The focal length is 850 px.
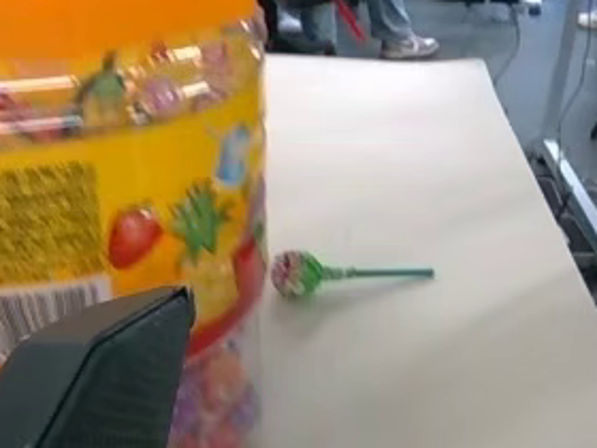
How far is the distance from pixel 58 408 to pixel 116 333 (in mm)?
13

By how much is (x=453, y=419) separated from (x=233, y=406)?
115 millimetres

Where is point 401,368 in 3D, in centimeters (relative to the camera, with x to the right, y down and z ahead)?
(4.6, 6.4, 37.3)

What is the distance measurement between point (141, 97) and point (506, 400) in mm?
220

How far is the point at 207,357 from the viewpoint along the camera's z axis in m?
0.248

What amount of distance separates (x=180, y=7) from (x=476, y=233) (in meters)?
0.311

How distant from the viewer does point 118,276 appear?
0.220m

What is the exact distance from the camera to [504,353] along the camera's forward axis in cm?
38.2

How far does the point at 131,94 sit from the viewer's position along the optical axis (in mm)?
203

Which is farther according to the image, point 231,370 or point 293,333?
point 293,333

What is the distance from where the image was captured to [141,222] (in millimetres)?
217

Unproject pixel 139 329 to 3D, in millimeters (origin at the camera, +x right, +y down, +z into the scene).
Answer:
(-15, 10, 85)

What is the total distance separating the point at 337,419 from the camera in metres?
0.342

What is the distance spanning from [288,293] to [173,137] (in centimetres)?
22.0

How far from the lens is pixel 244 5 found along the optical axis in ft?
0.721

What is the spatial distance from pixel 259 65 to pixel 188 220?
4.6 centimetres

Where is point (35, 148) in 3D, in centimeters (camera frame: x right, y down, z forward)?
(-5.8, -1.7, 20.0)

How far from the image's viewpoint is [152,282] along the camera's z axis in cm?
22.5

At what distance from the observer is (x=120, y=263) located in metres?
0.218
